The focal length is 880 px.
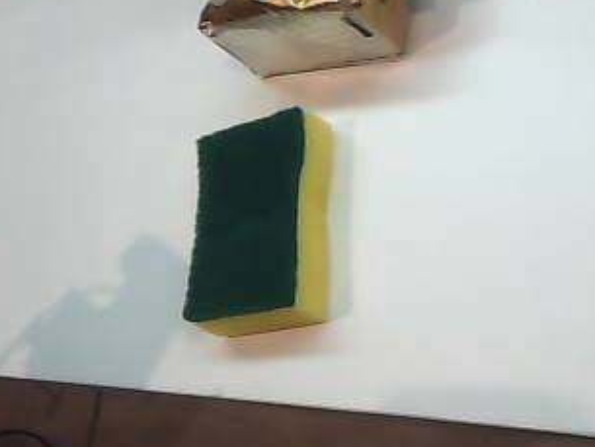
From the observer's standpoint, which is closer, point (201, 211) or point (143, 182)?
point (201, 211)

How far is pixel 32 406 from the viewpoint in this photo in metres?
1.90

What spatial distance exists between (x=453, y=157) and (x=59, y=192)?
301 millimetres

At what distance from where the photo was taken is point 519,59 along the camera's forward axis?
39.8 centimetres

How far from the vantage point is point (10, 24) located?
70.8cm

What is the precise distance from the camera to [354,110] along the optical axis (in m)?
0.45

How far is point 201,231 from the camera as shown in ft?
1.51

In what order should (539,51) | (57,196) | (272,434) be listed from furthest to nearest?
(272,434)
(57,196)
(539,51)

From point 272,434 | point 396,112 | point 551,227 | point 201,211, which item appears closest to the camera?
point 551,227

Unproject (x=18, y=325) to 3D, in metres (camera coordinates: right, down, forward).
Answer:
(-0.179, 0.066, 0.587)

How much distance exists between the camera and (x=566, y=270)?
1.159 feet

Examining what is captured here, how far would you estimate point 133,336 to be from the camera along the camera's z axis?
20.17 inches

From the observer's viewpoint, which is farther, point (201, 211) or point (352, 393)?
point (201, 211)

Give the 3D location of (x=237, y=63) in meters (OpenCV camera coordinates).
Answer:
(-0.035, -0.093, 0.524)

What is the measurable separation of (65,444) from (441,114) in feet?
5.10

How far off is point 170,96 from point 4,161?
16.9 centimetres

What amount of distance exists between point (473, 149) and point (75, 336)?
279mm

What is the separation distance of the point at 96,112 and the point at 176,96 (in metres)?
0.08

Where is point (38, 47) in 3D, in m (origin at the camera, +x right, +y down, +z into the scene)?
(-0.189, -0.128, 0.672)

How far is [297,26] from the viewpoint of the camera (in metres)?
0.44

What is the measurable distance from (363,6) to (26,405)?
1.69m

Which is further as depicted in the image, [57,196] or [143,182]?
[57,196]

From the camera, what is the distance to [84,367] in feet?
1.75
